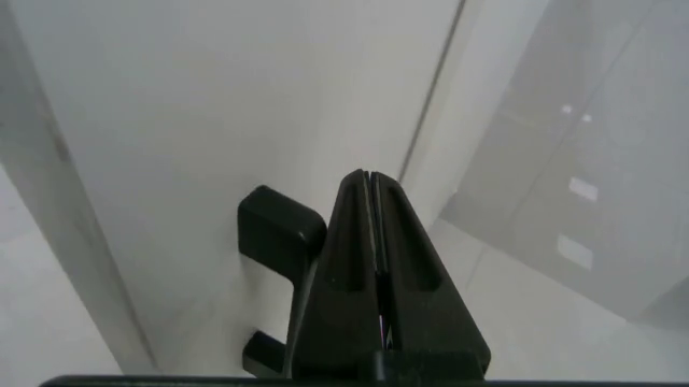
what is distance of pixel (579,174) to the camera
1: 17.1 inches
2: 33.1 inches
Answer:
2
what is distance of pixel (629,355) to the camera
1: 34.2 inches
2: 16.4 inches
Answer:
1
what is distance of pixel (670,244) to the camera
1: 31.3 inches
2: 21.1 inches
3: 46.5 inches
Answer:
1
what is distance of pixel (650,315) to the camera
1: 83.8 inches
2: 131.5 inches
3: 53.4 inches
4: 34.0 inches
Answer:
4
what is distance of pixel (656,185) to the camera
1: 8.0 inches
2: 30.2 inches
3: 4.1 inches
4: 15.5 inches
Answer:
2
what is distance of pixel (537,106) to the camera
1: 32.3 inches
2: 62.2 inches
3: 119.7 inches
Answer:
1
